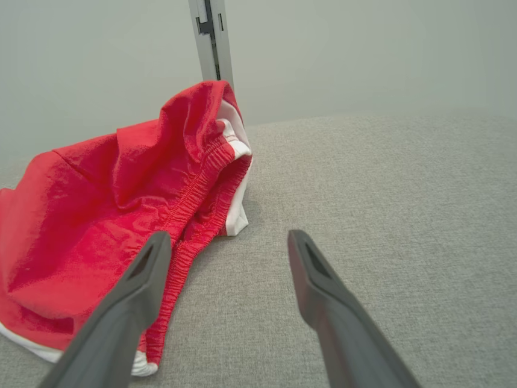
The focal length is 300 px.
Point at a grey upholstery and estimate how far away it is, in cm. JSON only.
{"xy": [447, 205], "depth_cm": 25.0}
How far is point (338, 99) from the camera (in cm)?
77.3
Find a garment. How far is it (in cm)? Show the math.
Location: (40, 250)
Edge pixels: (4, 335), (247, 145)
Size in the image = √((247 - 4)² + (335 - 145)²) = 308 px
True size ≈ 21.8 cm
Depth = focal length · true size / size in the image = 300 · 21.8 / 308 = 21.2 cm
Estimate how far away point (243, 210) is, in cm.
28.2
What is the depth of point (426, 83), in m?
0.73
